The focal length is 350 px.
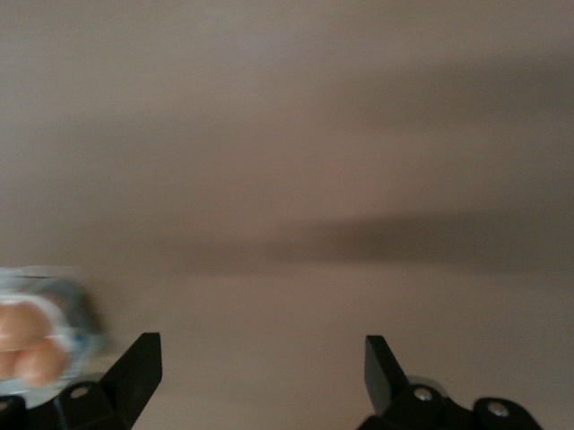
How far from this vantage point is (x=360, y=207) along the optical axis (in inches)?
9.06

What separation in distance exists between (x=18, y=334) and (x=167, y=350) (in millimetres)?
129

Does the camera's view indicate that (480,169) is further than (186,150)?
No

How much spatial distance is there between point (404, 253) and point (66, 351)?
31.2cm

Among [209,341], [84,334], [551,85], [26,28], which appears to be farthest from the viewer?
[84,334]

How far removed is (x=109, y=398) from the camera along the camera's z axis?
112 millimetres

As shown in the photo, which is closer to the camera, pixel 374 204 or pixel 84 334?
pixel 374 204

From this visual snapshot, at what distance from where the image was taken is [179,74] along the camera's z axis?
0.715ft

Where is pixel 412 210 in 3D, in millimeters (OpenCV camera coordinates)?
(79, -4, 224)

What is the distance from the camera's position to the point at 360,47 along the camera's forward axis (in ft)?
0.625

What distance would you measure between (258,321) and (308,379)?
7.4 cm

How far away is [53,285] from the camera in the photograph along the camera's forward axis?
32.4cm

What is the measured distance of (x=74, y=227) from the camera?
0.291 m

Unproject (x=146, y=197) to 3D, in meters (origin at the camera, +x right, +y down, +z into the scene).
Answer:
(-0.108, -0.014, 0.263)

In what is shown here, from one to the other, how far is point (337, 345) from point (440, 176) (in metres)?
0.159

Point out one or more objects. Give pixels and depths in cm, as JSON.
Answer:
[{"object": "box", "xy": [63, 300], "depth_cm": 31.9}]

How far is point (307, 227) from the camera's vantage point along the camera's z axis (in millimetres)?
245

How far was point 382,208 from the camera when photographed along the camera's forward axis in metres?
0.227
